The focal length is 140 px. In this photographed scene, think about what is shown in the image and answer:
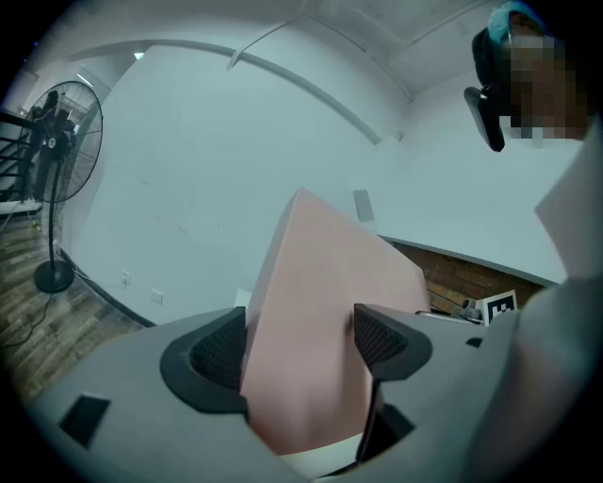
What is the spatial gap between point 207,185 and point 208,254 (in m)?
0.397

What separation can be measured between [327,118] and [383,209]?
75.2cm

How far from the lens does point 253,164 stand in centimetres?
74.4

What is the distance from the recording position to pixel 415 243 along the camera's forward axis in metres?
0.648

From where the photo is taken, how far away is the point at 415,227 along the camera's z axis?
663 millimetres

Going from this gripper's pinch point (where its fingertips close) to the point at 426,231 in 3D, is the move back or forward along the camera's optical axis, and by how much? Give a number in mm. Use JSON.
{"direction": "forward", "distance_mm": 486}

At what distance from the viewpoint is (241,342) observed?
71mm

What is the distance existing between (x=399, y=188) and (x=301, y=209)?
1057 mm

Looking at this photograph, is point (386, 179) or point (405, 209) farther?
point (386, 179)

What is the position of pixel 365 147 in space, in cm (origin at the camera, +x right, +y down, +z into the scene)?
(49.6, -71.4, 93.3)

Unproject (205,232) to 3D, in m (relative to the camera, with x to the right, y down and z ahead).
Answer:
(-0.544, -0.044, 0.732)

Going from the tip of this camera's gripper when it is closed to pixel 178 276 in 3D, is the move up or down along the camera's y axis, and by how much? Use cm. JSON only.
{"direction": "down", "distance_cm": 17.6}

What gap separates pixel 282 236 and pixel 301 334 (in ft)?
0.225

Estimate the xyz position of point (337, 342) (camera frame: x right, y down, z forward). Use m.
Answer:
(0.025, 0.070, 0.083)

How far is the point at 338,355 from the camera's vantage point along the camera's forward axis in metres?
0.079

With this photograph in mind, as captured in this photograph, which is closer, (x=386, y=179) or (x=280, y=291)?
(x=280, y=291)

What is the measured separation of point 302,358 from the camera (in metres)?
0.070

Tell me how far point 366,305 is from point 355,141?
3.880ft

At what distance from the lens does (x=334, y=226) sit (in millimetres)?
124

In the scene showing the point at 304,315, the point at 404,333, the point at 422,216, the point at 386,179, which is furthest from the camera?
the point at 386,179

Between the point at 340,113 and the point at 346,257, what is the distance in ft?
3.948

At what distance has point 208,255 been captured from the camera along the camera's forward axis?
758mm

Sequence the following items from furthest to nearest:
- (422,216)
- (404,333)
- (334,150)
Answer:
1. (334,150)
2. (422,216)
3. (404,333)

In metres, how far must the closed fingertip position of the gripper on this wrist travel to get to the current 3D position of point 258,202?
0.779

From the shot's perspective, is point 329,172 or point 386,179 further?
point 386,179

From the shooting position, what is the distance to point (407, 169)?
0.830 meters

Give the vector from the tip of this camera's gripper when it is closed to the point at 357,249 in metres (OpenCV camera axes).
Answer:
(0.043, -0.045, 0.013)
